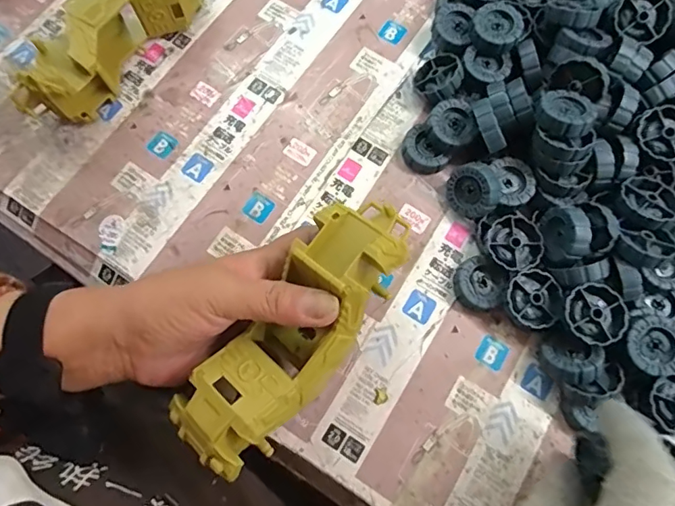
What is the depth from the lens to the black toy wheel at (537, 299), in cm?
34.0
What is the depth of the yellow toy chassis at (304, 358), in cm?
28.0
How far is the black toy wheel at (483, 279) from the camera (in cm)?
35.3
